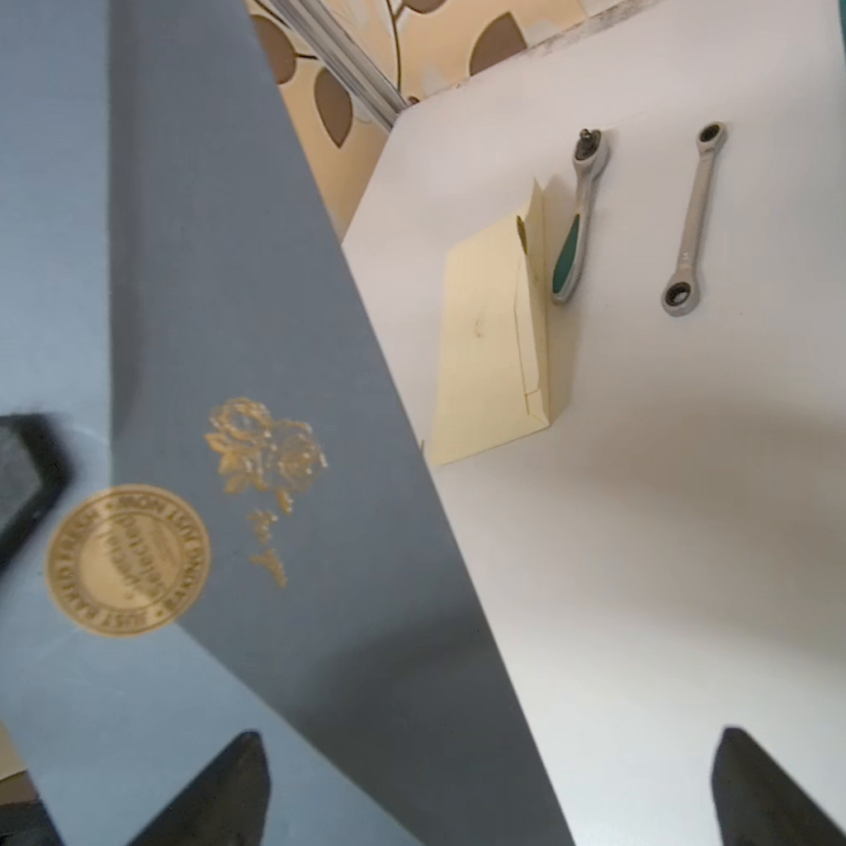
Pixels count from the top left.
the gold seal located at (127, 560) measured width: 30 millimeters.
